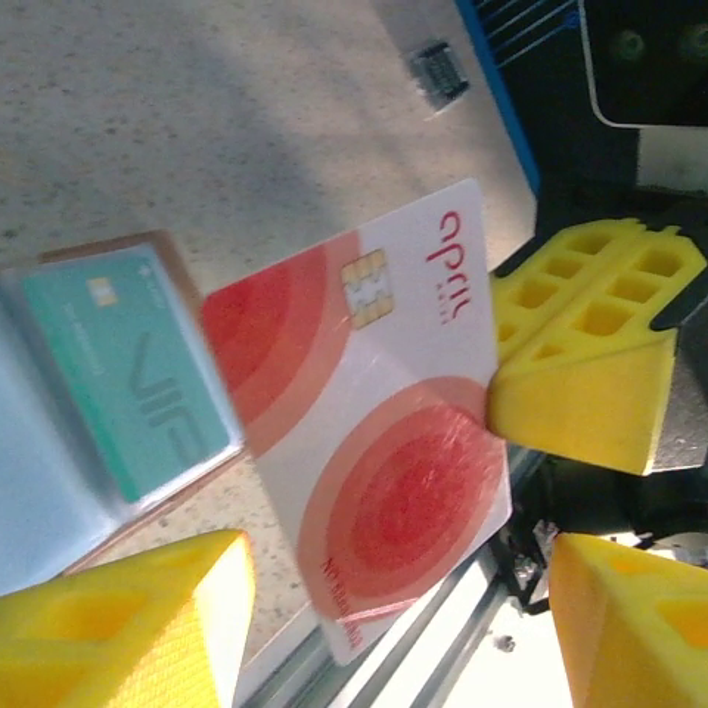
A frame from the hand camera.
Gripper's leading side when heading for the teal card at (127, 369), camera view: left or right?
Answer:
left
If you counted objects on each side of the photo's vertical midline, which side's count, right or left, would leave out the teal card at (127, 369)?
Answer:
right
